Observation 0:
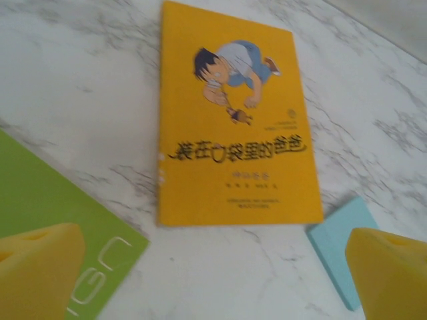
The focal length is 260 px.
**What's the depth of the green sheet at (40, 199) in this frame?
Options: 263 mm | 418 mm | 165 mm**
165 mm

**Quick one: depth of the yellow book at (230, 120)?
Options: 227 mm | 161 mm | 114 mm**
227 mm

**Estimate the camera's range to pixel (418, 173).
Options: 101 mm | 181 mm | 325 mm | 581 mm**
325 mm

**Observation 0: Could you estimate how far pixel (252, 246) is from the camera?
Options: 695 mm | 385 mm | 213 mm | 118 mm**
213 mm

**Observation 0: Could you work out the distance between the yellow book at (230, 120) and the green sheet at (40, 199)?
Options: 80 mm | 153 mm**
153 mm

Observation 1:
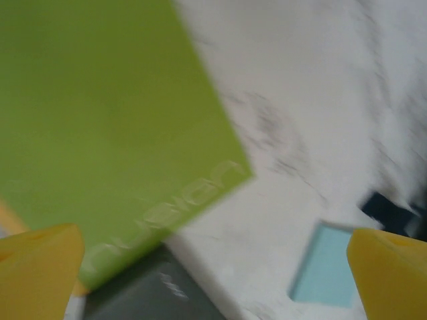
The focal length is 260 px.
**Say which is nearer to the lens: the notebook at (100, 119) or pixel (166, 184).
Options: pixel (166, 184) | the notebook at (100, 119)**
the notebook at (100, 119)

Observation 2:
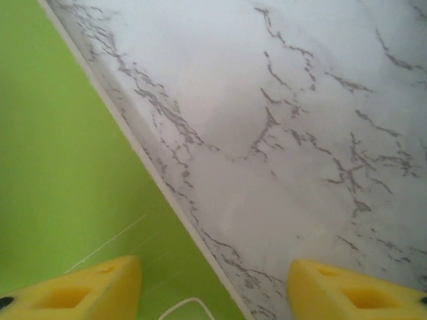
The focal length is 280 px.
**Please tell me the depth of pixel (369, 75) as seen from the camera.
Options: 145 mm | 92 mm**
92 mm

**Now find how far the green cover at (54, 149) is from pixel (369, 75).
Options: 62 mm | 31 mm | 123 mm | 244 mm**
123 mm

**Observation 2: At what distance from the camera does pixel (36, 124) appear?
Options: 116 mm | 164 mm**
116 mm

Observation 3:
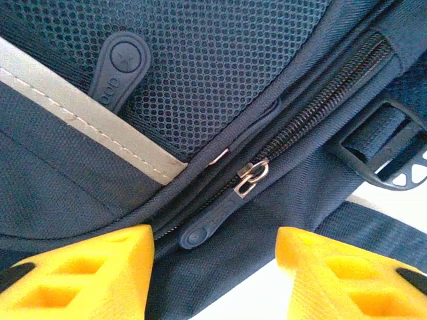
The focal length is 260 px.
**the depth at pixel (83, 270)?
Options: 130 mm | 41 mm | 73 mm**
73 mm

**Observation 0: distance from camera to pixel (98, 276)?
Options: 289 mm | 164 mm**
164 mm

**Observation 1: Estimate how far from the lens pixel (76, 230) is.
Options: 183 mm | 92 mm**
92 mm

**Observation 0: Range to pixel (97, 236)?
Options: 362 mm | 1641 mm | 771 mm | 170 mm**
170 mm

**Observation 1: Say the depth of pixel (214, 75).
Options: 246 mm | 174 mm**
174 mm

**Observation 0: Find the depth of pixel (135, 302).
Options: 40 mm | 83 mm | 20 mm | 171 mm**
171 mm

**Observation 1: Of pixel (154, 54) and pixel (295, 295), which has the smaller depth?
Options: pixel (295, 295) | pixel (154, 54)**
pixel (154, 54)

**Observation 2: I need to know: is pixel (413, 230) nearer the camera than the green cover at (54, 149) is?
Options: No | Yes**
Yes

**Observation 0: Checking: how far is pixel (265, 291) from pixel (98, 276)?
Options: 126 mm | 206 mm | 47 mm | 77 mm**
126 mm

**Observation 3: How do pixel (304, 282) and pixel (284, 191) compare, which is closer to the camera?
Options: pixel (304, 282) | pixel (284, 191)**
pixel (304, 282)

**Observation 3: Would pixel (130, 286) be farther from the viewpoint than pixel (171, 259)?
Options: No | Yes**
No

